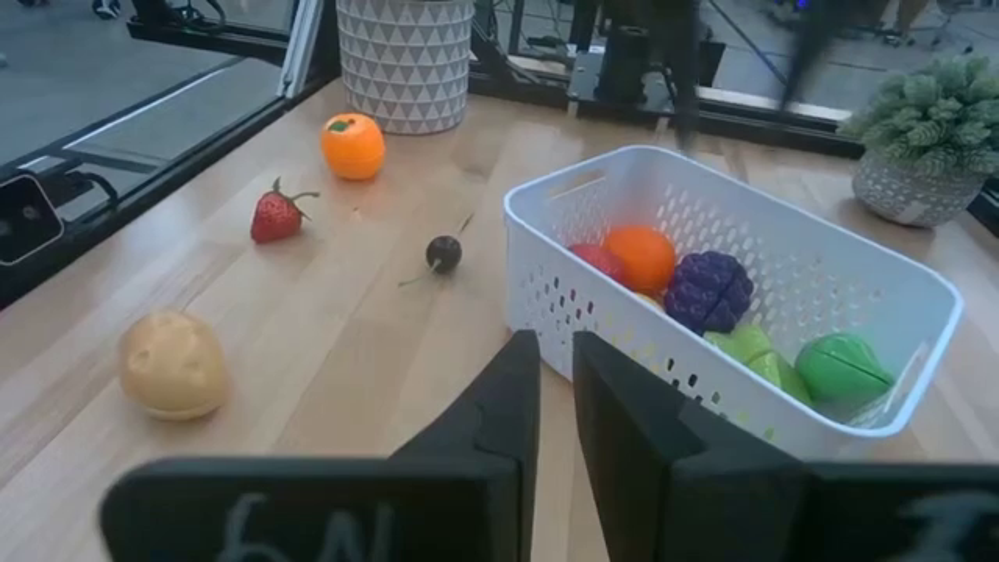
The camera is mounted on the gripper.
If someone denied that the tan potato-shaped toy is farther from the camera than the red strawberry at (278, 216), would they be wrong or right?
right
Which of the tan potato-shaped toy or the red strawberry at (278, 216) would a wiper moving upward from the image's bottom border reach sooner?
the tan potato-shaped toy
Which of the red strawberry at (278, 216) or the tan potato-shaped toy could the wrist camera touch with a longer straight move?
the red strawberry
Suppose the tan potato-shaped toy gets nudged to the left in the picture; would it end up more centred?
no
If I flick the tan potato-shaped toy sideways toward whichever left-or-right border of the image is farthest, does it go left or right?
right
